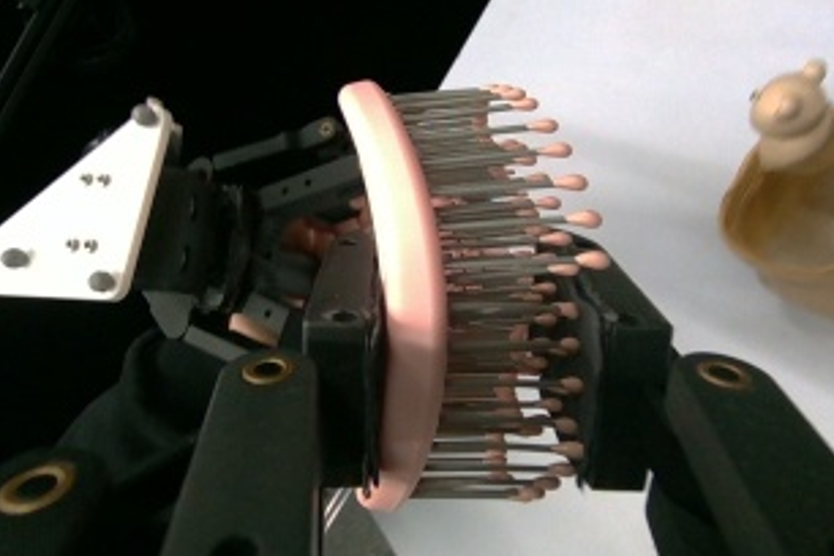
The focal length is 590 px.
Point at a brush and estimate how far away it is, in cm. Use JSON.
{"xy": [470, 222], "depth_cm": 9.4}
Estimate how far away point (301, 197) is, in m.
0.231
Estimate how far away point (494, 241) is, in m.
0.093
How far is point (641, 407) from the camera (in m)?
0.076
